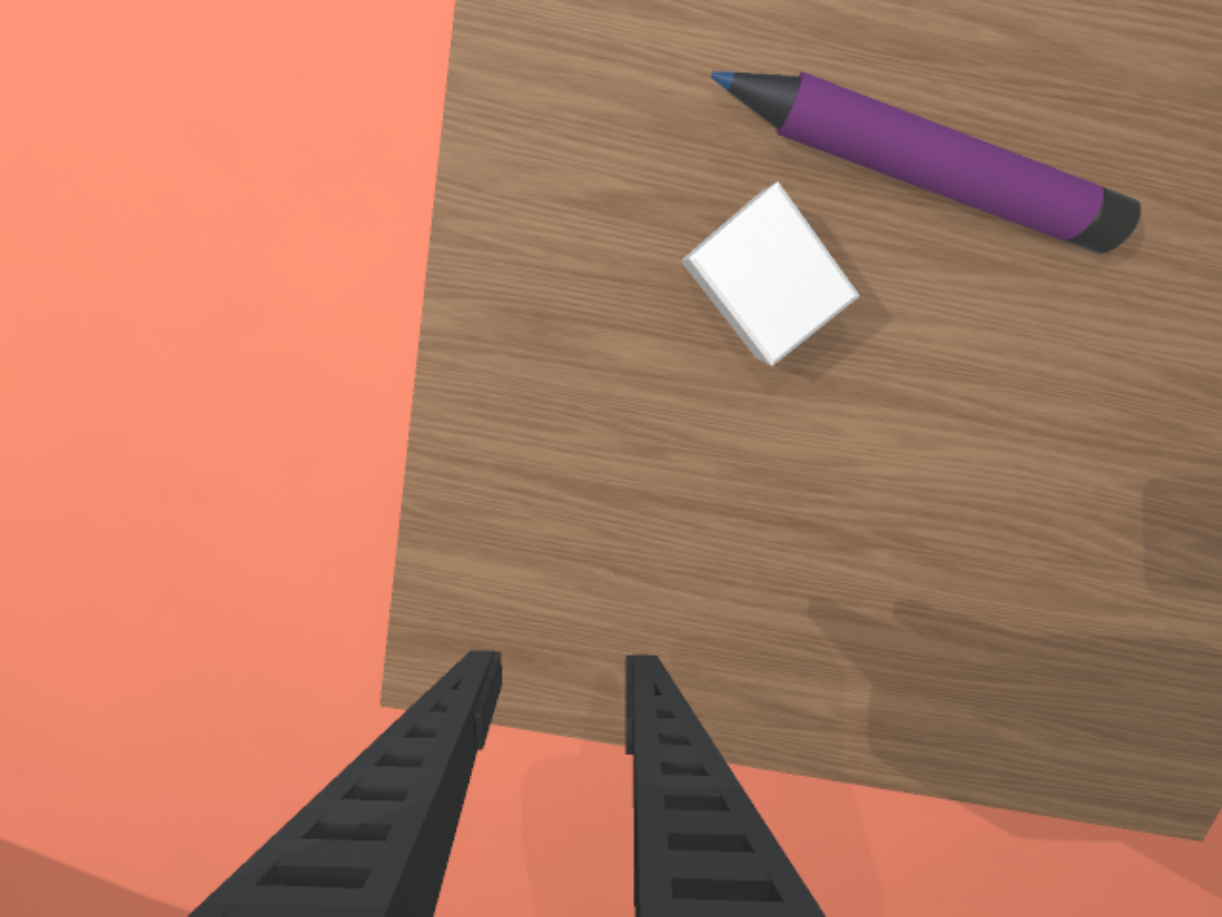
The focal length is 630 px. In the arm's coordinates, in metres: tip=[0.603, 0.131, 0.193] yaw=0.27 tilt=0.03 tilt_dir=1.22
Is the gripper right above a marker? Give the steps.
Marker: pixel (938, 159)
Spot straight below the gripper: (589, 473)
Offset right in the picture ≈ 0.105 m
Offset up in the picture ≈ 0.107 m
Picture right, in the arm's axes = (cos(yaw), sin(yaw)) = (cos(0.27), sin(0.27)) = (0.964, 0.267)
Picture up, in the arm's axes = (-sin(yaw), cos(yaw)) = (-0.267, 0.964)
Move = offset right × picture right + offset up × picture up = 0.105 × (0.964, 0.267) + 0.107 × (-0.267, 0.964) = (0.073, 0.131) m
Target = tip + move = (0.603, 0.131) + (0.073, 0.131) = (0.676, 0.262) m
Length of the move = √(0.073² + 0.131²) = 0.150 m
Lined up (within 0.02 m)? 0.150 ≥ 0.02, so no
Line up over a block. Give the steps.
Block: pixel (770, 276)
Spot straight below the gripper: (589, 473)
Offset right in the picture ≈ 0.055 m
Offset up in the picture ≈ 0.072 m
Picture right, in the arm's axes = (cos(yaw), sin(yaw)) = (cos(0.27), sin(0.27)) = (0.964, 0.267)
Picture up, in the arm's axes = (-sin(yaw), cos(yaw)) = (-0.267, 0.964)
Move = offset right × picture right + offset up × picture up = 0.055 × (0.964, 0.267) + 0.072 × (-0.267, 0.964) = (0.034, 0.084) m
Target = tip + move = (0.603, 0.131) + (0.034, 0.084) = (0.637, 0.215) m
Length of the move = √(0.034² + 0.084²) = 0.091 m
Lined up already (within 0.02 m)? 0.091 ≥ 0.02, so no
